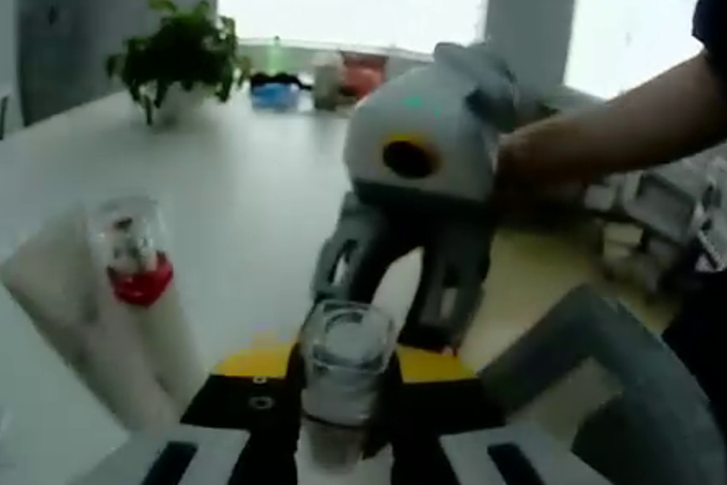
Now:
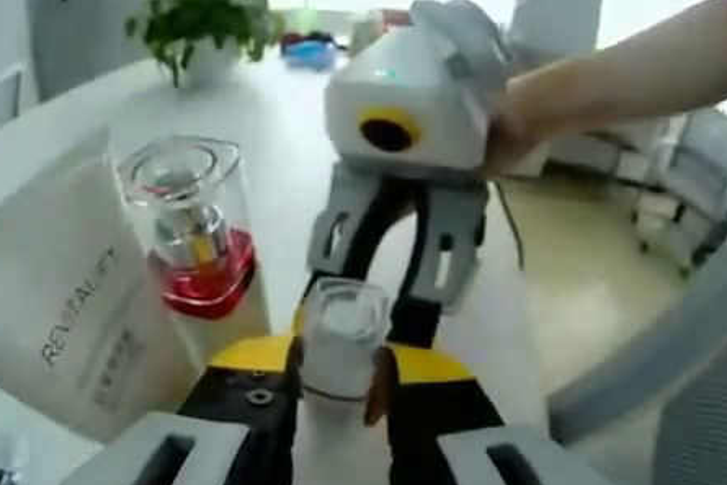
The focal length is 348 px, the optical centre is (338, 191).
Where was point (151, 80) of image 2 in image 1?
[126, 115]
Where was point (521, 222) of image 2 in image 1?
hidden
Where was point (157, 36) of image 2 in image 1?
[133, 76]
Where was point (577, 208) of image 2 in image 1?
[541, 240]
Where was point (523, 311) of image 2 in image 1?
hidden
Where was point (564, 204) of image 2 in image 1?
[528, 237]
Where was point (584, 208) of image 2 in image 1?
[548, 240]
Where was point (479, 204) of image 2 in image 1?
moved
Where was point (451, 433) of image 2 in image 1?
on the gripper
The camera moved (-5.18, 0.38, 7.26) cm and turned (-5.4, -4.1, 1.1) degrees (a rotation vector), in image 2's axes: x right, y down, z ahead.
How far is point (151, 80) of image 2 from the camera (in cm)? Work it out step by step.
Same point in image 1: (126, 115)
Lens distortion: too large to triangulate
Depth ≈ 85.9 cm
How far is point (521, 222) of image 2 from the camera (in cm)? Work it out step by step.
Same point in image 1: hidden, so can't triangulate
Depth ≈ 175.2 cm
